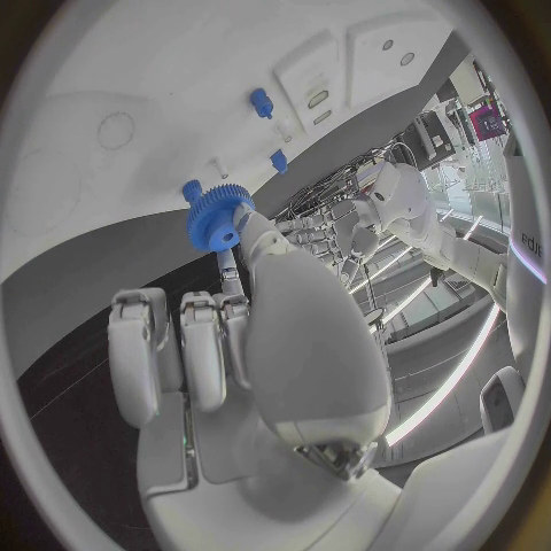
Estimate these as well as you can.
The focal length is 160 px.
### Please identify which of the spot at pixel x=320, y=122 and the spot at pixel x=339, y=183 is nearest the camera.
The spot at pixel x=320, y=122

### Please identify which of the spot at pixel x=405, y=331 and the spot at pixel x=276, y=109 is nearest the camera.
The spot at pixel x=276, y=109

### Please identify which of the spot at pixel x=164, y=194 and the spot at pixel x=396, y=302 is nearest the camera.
The spot at pixel x=164, y=194

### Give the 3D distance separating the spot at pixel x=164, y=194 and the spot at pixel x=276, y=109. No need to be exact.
13 cm

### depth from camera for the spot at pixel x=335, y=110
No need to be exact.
14 cm

